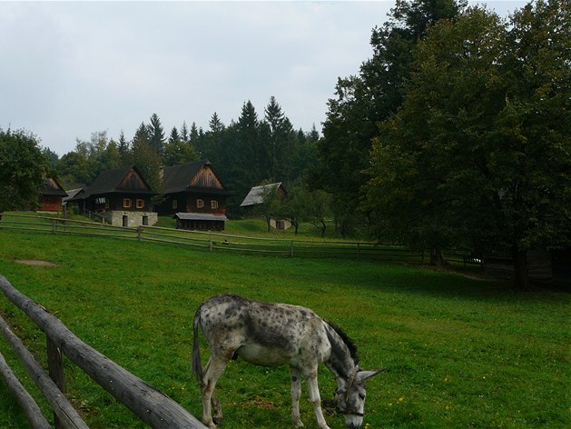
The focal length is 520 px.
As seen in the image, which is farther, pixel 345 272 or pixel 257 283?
pixel 345 272

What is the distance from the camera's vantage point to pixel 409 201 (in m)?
28.6

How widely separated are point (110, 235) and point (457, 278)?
890 inches

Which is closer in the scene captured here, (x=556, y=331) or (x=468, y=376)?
(x=468, y=376)

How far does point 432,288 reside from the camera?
26960mm

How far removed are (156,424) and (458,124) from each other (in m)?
23.6

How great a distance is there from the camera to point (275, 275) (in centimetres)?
2734

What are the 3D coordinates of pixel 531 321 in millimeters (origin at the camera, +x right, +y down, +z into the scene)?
(8796, 3815, 18476)

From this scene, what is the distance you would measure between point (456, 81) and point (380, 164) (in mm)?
5526

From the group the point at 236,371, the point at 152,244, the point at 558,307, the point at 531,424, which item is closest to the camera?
the point at 531,424

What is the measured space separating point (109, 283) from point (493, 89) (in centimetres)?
1954

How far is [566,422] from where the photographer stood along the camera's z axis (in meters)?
8.51

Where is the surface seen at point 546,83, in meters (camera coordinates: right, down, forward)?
(12.18, -6.13, 24.17)

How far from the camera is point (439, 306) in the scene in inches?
807

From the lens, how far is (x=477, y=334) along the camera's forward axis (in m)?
15.4

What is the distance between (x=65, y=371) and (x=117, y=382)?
205 inches

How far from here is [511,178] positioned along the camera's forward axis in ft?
78.2

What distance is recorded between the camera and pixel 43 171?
1646 inches

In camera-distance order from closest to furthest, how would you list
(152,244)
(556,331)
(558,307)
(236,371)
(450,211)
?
1. (236,371)
2. (556,331)
3. (558,307)
4. (450,211)
5. (152,244)

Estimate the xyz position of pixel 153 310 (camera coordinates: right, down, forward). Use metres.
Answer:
(-3.83, 2.79, 15.04)

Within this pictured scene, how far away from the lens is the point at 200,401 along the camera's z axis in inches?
320

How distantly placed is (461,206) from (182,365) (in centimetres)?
1986

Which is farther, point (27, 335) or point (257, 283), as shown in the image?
point (257, 283)
